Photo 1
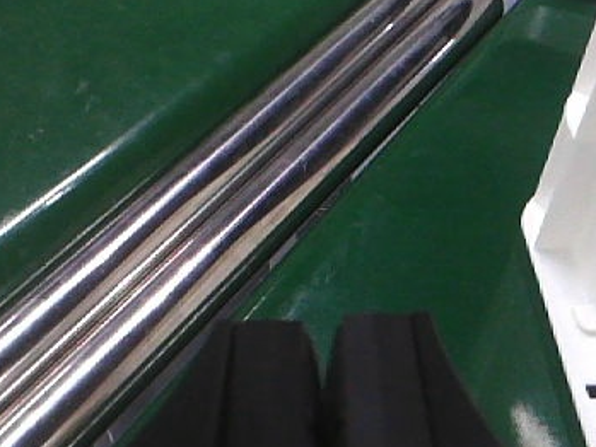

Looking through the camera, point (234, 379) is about 99mm away.
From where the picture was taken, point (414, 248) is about 409mm away.
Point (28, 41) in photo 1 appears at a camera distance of 505mm.
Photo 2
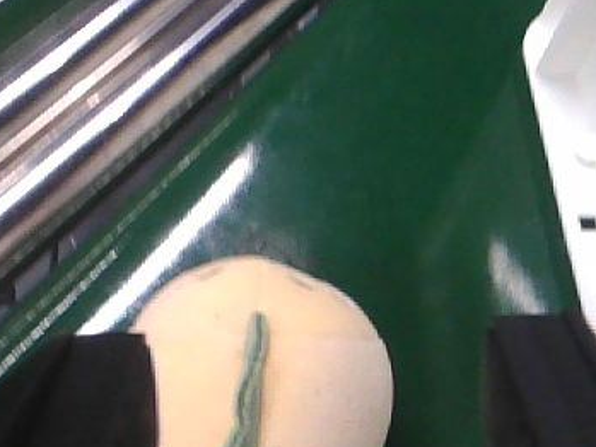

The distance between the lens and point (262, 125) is 350mm.
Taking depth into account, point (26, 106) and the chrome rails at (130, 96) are 43mm apart.
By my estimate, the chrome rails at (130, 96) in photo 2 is 356mm from the camera.
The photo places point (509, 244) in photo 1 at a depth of 410mm.
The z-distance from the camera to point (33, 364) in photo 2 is 100mm.
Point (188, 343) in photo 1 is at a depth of 395mm.
